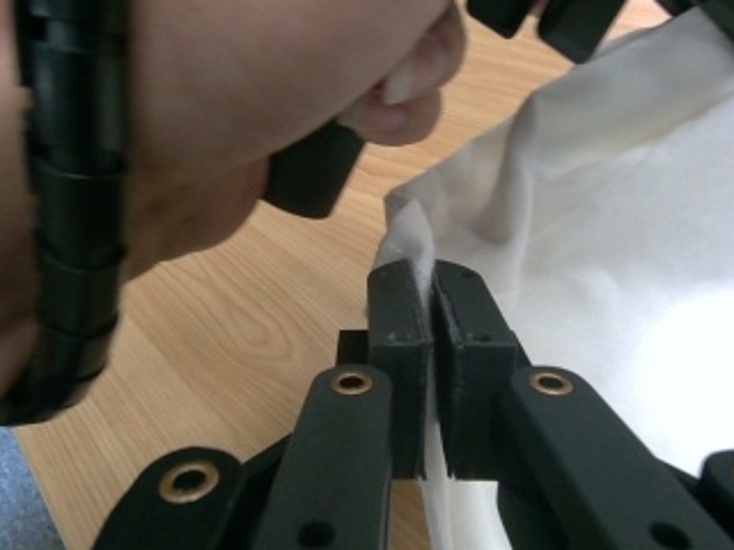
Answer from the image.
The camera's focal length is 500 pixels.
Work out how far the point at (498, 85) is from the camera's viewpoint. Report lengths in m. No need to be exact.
Looks like 0.32 m.
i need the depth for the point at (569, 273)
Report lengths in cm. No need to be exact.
Depth: 19 cm.
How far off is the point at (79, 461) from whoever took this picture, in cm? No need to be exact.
That's 19 cm.
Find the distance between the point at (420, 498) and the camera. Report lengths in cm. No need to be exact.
16 cm, roughly.
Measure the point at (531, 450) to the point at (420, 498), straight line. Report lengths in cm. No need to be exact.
Estimated: 10 cm.
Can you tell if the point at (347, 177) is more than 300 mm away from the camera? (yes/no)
No.
